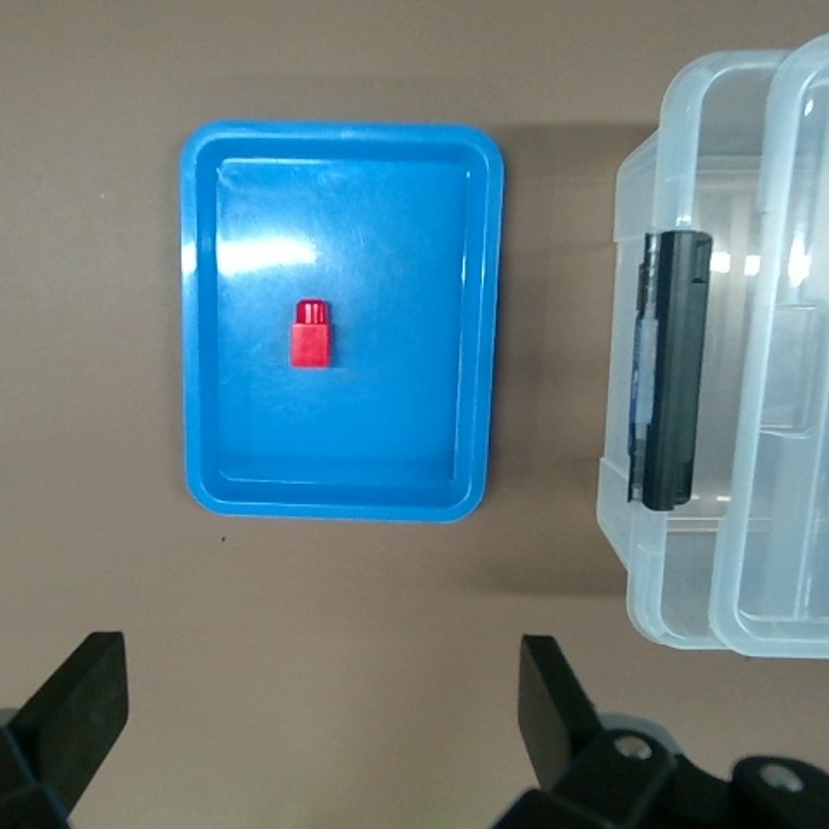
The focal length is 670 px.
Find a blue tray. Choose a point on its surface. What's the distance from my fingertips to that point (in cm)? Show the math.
Where the fingertips would meet: at (322, 675), depth ≈ 16.4 cm
Blue tray: at (368, 220), depth ≈ 57.9 cm
Ahead = object depth − fingertip depth = 57.9 − 16.4 = 41.5 cm
Right of the fingertips ≈ 1.4 cm
Down from the fingertips ≈ -23.7 cm
Distance = √(ahead² + right² + down²) = √(41.5² + 1.4² + (-23.7)²) = 47.8 cm
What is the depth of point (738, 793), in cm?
9.6
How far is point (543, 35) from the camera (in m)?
0.549
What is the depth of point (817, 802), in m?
0.091
